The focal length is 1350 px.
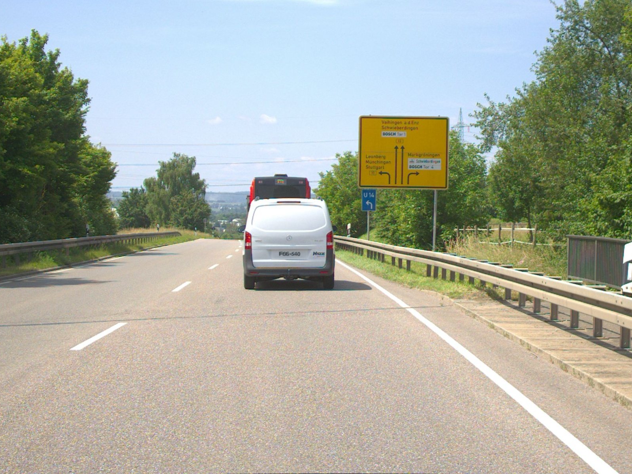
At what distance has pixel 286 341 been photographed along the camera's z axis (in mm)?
16291

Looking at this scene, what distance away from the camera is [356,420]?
33.4 feet

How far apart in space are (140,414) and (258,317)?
9750 mm

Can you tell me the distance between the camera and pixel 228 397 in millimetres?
11221

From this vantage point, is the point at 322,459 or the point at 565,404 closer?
the point at 322,459

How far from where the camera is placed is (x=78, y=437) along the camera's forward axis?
9154 millimetres

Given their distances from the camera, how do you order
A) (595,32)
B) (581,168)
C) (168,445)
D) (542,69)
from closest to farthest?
(168,445)
(581,168)
(595,32)
(542,69)

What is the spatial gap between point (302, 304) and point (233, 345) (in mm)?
7283

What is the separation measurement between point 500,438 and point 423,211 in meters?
54.6

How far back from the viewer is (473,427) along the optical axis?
9.80 metres

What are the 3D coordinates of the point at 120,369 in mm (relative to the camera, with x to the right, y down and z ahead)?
(-1916, 1291, 13263)

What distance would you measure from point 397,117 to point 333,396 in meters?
45.7

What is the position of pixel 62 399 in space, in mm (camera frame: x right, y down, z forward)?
(-2107, 1338, 11262)

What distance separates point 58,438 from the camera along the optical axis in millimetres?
9127

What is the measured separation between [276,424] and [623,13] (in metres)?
28.0

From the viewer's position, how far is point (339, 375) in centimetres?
1289

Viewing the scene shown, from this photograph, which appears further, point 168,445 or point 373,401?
point 373,401

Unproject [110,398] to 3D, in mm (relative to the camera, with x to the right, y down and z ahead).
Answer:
(-1692, 1324, 11159)

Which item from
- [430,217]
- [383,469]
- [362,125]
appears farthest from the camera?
[430,217]

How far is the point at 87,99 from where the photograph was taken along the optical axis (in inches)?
2306

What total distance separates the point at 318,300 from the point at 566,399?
12999 millimetres

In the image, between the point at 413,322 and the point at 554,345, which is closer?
the point at 554,345

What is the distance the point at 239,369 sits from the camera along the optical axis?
1339 cm
